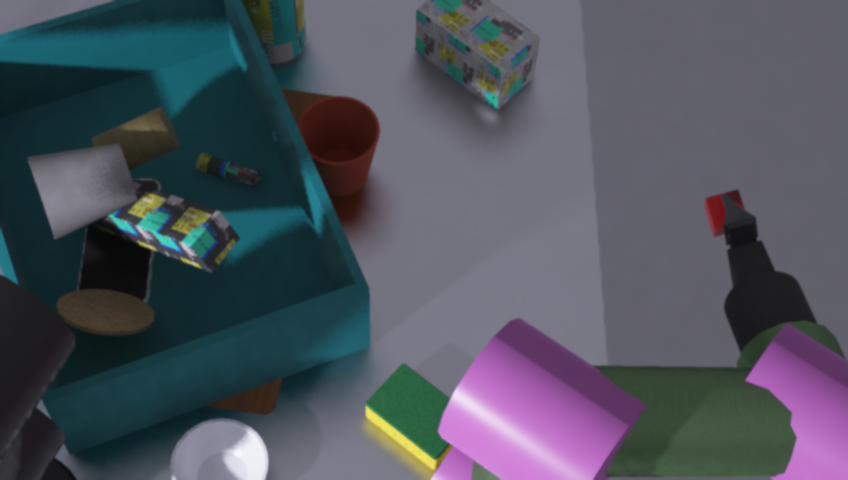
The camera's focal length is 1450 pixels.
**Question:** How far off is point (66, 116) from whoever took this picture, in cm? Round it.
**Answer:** 152 cm

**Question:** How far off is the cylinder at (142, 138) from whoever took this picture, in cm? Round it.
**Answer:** 138 cm

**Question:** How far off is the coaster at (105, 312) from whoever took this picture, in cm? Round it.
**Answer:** 136 cm

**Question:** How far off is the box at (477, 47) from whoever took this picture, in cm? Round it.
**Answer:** 150 cm

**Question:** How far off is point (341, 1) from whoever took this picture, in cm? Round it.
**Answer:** 161 cm

